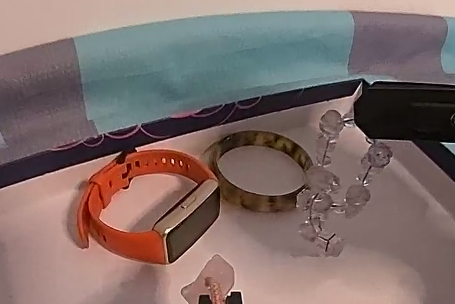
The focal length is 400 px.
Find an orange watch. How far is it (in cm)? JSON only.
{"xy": [181, 226], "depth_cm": 17.6}
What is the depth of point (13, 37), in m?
0.235
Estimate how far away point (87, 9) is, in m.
0.249
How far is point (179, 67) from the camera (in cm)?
29.0
